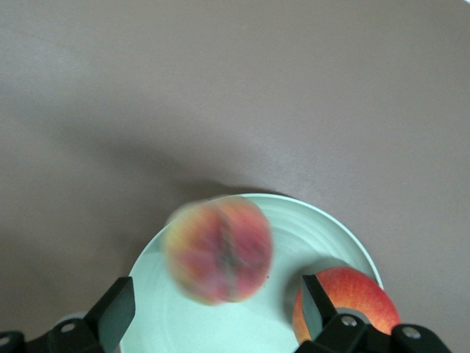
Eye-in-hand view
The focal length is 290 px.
1. How much is the width of the peach at (217,243)? No need to be exact.
81 mm
2. Quick check: how far is the peach at (217,243) from the green plate at (312,243)? No need to be exact.
100 mm
3. Camera-to-peach at (217,243) range? No need to be exact.
199 mm
